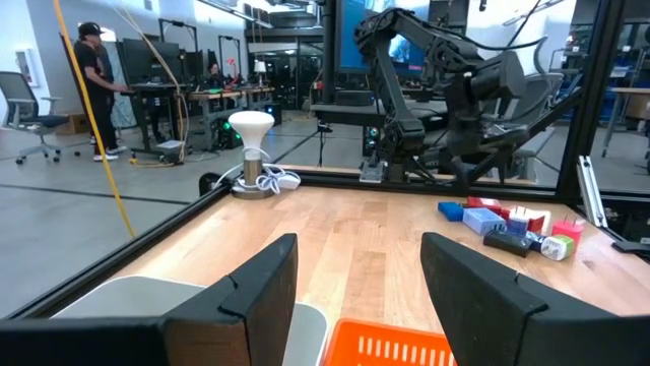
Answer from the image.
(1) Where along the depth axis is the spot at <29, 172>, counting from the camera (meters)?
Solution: approx. 3.739 m
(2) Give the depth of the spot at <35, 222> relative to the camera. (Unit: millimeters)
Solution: approx. 2500 mm
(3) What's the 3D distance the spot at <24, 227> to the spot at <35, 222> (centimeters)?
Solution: approx. 8.4 cm
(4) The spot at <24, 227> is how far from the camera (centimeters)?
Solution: approx. 242.2 cm
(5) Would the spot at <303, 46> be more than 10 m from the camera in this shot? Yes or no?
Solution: no
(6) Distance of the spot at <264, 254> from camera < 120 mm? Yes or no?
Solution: yes
